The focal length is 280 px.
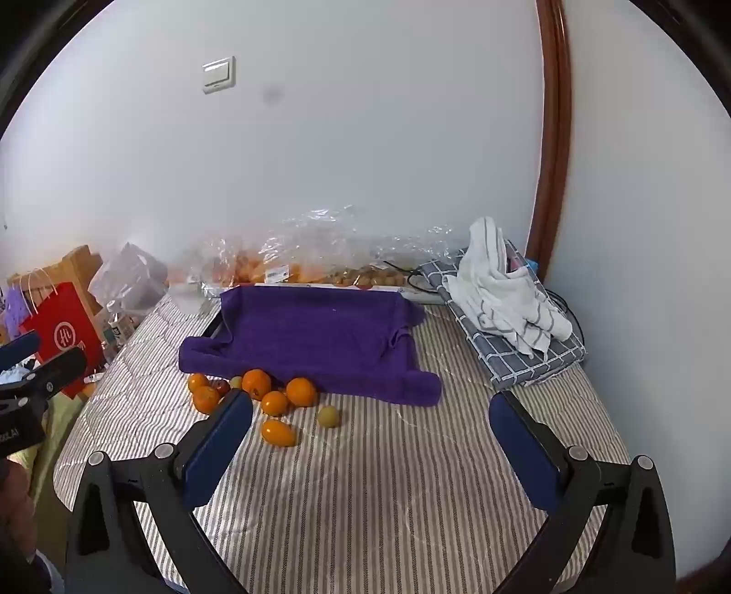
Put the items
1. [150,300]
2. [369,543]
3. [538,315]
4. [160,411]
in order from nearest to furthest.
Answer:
[369,543]
[160,411]
[538,315]
[150,300]

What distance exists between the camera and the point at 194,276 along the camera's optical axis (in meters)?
0.545

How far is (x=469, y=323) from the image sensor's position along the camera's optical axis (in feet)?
1.423

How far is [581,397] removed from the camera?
34.5cm

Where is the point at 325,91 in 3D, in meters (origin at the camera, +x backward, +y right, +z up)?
(-0.455, -0.096, 0.465)

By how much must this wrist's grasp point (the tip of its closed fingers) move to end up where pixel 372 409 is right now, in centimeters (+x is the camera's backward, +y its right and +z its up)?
(-22.0, 0.0, -9.1)

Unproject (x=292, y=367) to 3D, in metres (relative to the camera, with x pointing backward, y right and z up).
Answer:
(-0.358, -0.104, -0.075)

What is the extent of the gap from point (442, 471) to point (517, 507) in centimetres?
10.3

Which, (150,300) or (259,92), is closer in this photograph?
(259,92)

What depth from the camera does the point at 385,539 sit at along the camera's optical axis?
0.210 m

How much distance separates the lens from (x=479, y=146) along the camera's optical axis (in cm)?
52.5

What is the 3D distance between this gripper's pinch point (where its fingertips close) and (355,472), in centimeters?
20.4

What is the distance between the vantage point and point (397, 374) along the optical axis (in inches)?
13.80

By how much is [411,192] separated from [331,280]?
0.874ft

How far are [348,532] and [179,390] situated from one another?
319mm

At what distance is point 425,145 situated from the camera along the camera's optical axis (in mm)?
529

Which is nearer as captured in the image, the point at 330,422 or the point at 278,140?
the point at 330,422

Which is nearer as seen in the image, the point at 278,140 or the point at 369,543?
the point at 369,543

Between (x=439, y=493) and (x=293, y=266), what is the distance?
0.506 metres

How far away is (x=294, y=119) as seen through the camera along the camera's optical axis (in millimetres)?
488

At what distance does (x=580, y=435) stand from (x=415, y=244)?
0.442 meters

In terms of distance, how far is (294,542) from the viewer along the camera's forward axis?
0.201m

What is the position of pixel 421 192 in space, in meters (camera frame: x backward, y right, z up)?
(-0.591, 0.113, 0.268)

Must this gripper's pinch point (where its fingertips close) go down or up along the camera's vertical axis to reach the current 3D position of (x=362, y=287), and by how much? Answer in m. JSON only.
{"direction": "up", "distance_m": 0.082}

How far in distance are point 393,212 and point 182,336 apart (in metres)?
0.521

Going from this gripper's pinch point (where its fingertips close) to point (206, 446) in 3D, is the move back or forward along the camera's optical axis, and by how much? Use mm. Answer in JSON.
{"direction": "back", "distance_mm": 59}

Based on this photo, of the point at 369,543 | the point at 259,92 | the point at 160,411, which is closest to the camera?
the point at 369,543
